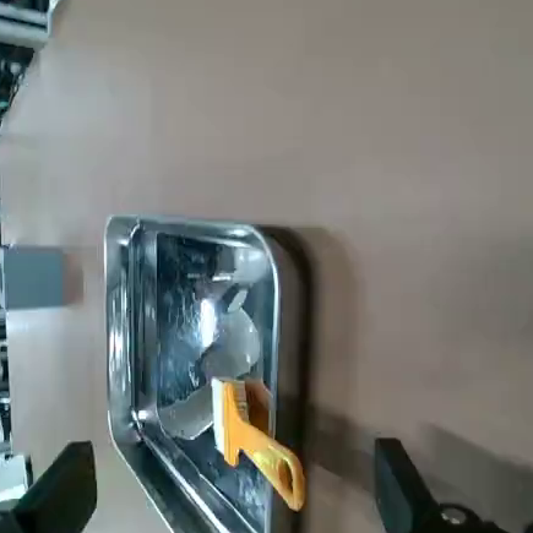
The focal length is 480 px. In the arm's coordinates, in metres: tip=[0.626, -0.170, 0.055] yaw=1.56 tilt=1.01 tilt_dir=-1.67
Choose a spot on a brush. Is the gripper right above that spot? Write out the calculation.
Brush: pixel (253, 445)
Spot straight below the gripper: (366, 410)
Error right in the image ≈ -0.047 m
Error up in the image ≈ -0.025 m
Image right, in the arm's axes = (cos(yaw), sin(yaw)) = (cos(1.56), sin(1.56)) = (0.011, 1.000)
Image up, in the arm's axes = (-sin(yaw), cos(yaw)) = (-1.000, 0.011)
Move = error right · image right + error up · image up = -0.047 · (0.011, 1.000) + (-0.025) · (-1.000, 0.011) = (0.024, -0.047) m
Goal = tip + move = (0.626, -0.170) + (0.024, -0.047) = (0.650, -0.217) m
Distance to move = √(0.024² + (-0.047)²) = 0.053 m
Lined up (within 0.02 m)? 0.053 ≥ 0.02, so no
